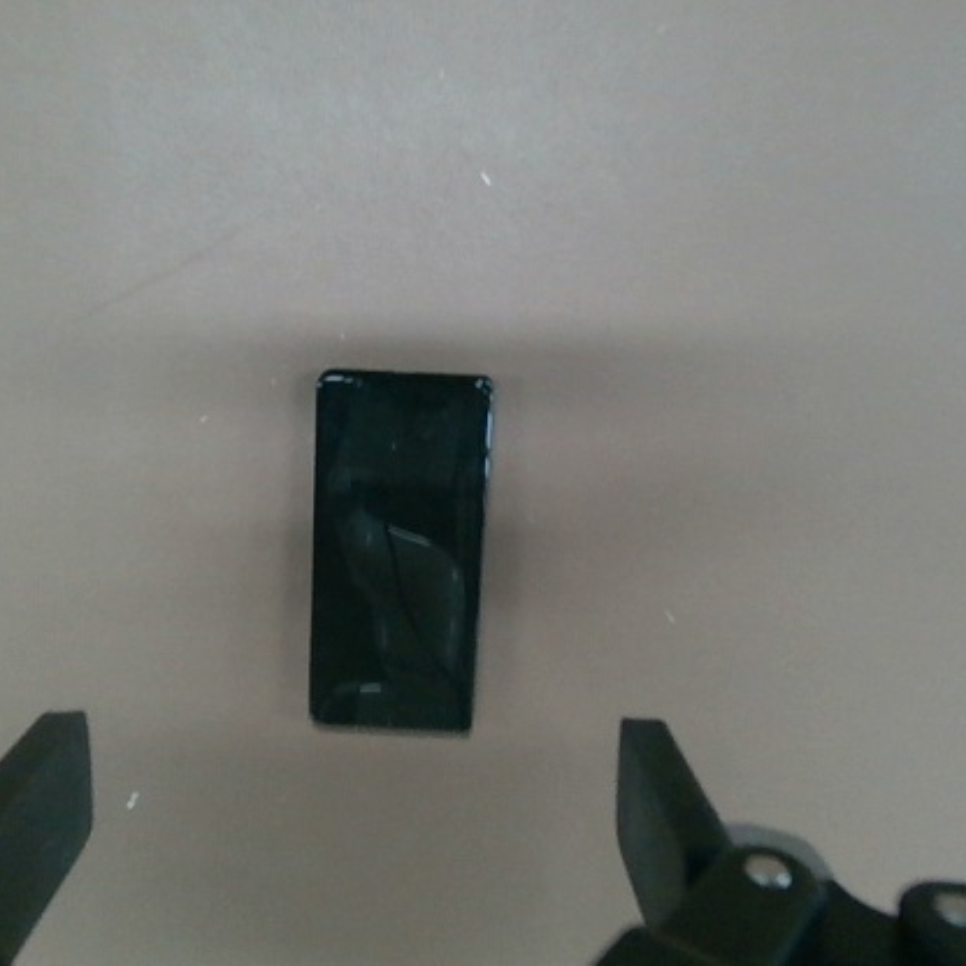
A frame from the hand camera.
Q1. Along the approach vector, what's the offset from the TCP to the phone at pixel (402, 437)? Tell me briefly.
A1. Around 0.203 m to go.

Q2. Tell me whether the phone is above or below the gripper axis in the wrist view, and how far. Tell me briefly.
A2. Should be 0.026 m up.

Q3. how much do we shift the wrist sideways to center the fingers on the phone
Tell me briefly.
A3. For the phone: 0.005 m to the right.

